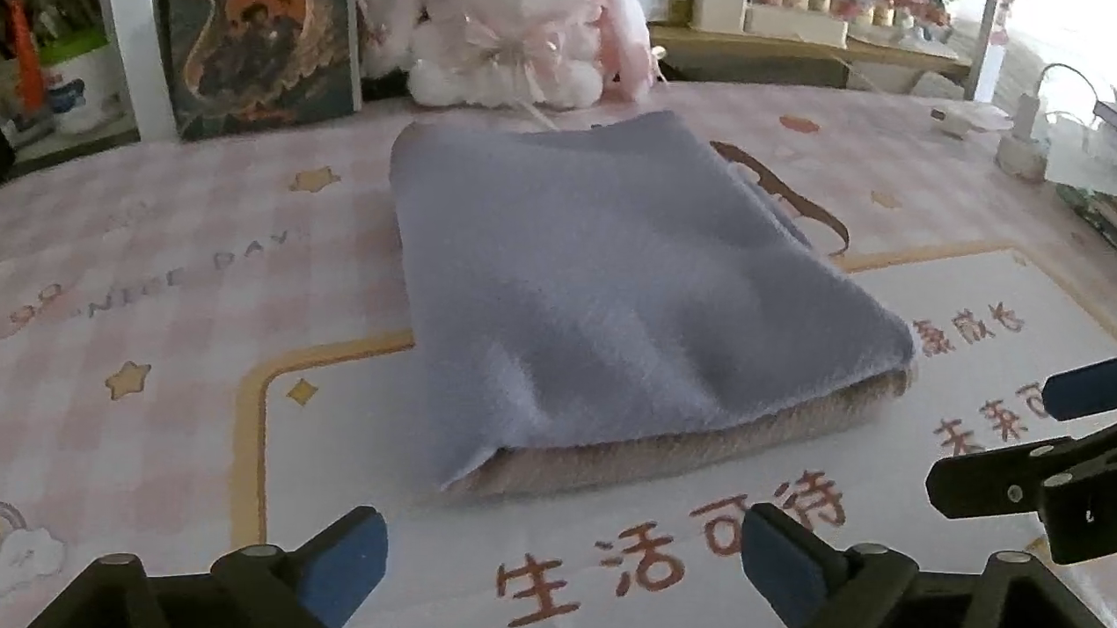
- Is the fleece garment more than 0.09 m in width? Format: JSON
- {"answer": true}
